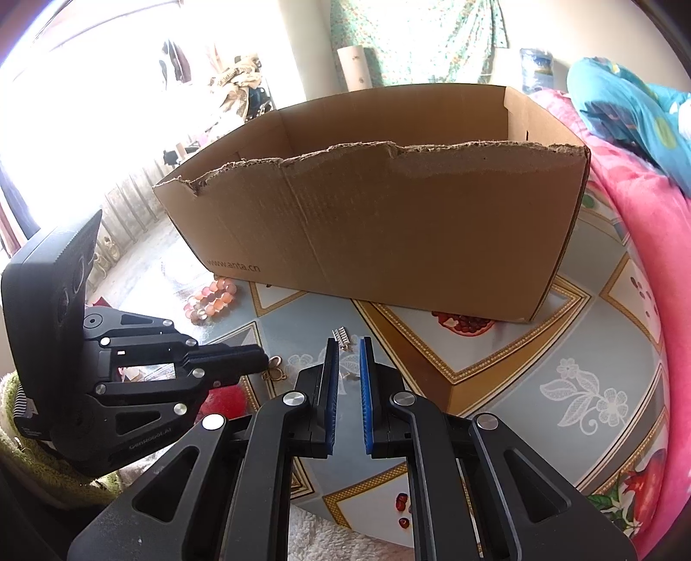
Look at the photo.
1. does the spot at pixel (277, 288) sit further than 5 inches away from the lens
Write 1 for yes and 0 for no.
1
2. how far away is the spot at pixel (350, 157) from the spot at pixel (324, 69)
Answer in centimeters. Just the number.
213.5
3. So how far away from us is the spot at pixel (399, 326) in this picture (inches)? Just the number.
6.6
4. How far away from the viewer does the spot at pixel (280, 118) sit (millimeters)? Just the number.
307
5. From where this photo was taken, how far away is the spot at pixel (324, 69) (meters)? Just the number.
1.524
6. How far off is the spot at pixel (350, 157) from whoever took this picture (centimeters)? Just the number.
10.2
